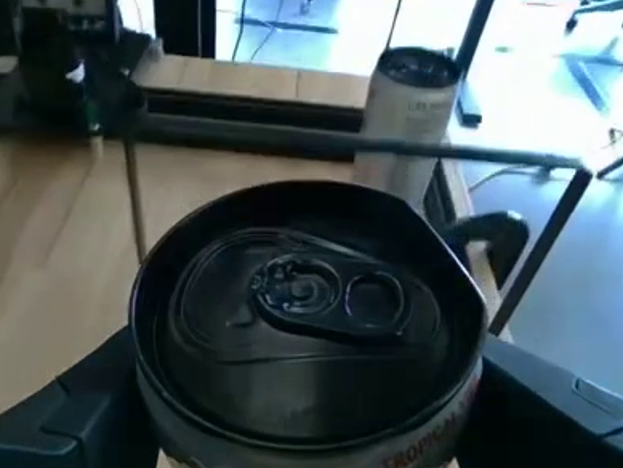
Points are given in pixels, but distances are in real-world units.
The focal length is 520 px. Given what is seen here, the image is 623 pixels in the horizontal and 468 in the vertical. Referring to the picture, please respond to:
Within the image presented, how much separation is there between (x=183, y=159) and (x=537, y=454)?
46.4 centimetres

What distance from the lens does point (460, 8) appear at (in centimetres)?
305.9

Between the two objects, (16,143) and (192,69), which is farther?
(192,69)

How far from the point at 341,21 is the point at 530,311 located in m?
1.848

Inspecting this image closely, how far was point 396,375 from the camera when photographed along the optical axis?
70mm

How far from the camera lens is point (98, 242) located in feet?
1.328

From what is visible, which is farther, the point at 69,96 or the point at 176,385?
the point at 69,96

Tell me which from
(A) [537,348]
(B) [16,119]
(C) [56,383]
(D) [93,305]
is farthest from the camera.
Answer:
(A) [537,348]

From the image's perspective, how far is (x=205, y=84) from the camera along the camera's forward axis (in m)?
0.597

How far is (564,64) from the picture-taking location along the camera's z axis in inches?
109.70

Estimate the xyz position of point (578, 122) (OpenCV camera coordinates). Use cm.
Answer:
(115.7, -48.4, 238.4)

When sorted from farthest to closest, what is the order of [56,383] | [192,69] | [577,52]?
[577,52]
[192,69]
[56,383]

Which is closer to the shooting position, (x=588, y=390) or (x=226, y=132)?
(x=588, y=390)

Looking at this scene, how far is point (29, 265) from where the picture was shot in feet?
1.243

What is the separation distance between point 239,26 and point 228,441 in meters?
2.766

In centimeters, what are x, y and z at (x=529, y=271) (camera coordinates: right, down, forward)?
(11.0, 1.9, 27.4)

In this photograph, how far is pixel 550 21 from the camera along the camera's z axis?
3143 mm

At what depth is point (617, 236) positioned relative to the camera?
1.872 metres

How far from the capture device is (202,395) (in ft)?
0.222

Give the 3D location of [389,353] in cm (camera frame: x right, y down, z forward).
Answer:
(1.1, 1.6, 7.2)

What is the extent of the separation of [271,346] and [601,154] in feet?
8.050

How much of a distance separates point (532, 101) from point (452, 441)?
2656 mm

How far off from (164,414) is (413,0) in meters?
3.354
